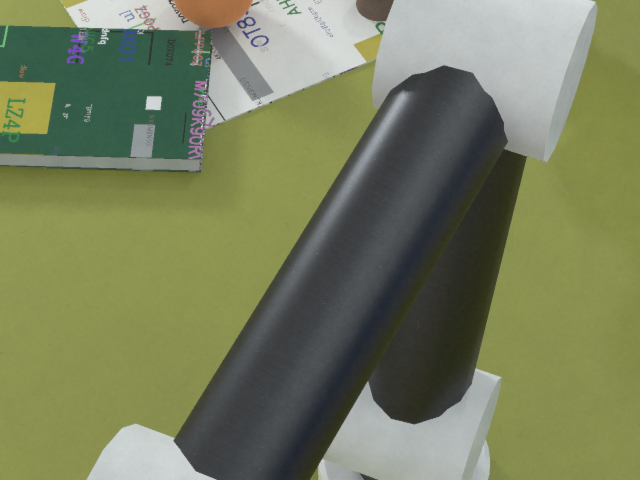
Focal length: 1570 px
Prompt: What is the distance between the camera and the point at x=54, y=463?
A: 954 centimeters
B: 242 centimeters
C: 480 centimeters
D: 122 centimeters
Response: D

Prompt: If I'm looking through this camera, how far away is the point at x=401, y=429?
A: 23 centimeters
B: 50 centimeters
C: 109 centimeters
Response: C

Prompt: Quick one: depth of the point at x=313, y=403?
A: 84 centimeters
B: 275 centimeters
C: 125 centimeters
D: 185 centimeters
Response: A

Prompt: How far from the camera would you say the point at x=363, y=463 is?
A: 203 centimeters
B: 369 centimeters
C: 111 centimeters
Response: C

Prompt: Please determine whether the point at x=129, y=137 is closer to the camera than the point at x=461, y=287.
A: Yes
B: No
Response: B

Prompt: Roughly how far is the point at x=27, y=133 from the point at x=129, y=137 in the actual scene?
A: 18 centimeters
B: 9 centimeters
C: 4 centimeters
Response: B

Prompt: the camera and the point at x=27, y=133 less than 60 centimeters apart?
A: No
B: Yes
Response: A

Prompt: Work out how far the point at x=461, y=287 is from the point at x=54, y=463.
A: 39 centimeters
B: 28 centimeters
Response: A

